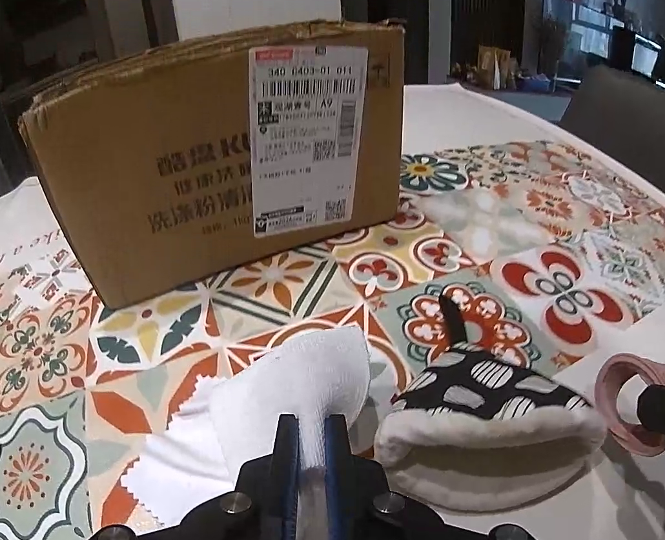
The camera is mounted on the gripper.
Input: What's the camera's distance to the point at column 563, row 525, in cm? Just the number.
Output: 12.9
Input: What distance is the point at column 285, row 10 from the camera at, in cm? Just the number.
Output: 118.6
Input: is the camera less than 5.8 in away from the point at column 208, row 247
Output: no
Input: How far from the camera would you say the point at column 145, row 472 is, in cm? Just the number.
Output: 15.6
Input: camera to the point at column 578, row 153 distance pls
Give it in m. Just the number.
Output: 0.458
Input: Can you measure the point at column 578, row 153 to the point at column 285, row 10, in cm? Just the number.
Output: 116.0
